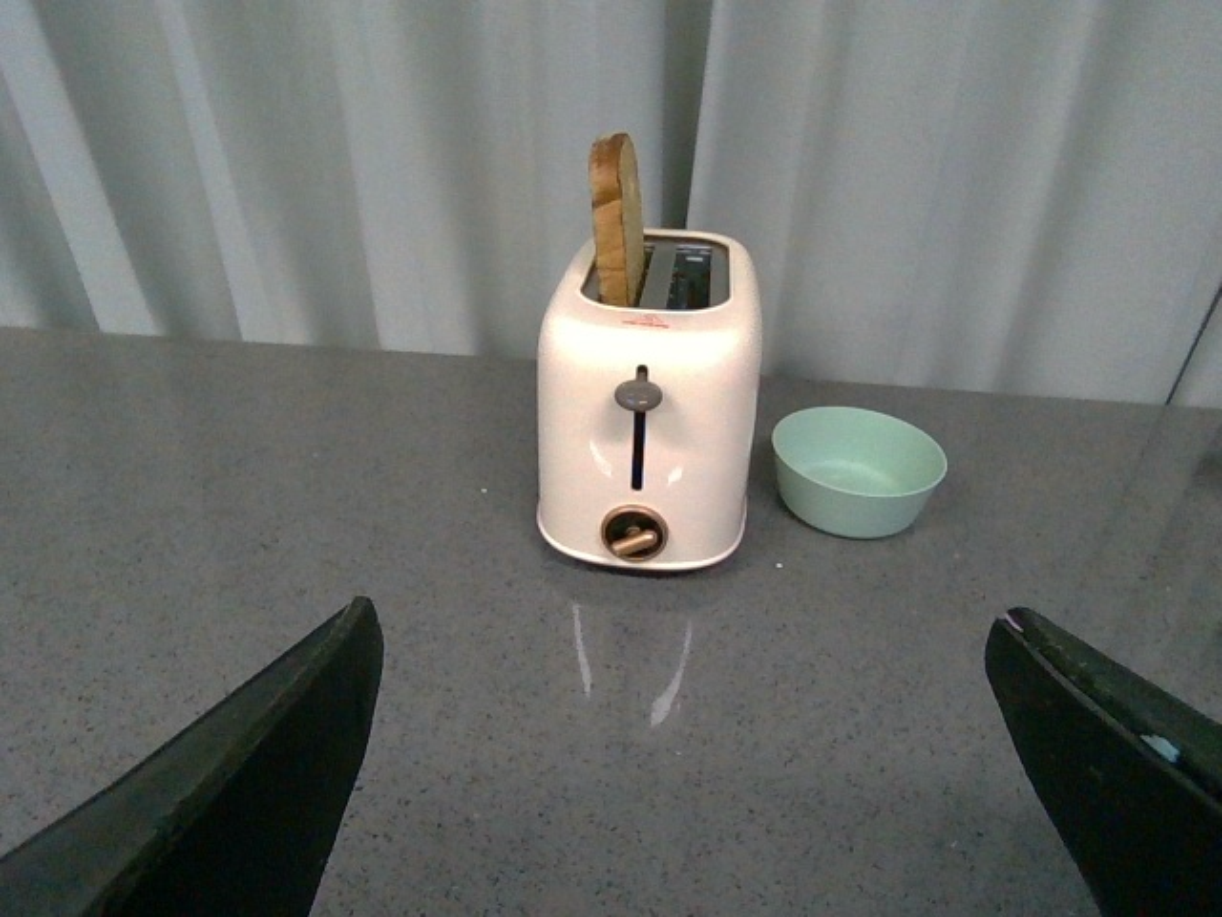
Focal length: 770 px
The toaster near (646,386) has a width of 12 centimetres.
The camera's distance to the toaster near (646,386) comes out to 38 centimetres.
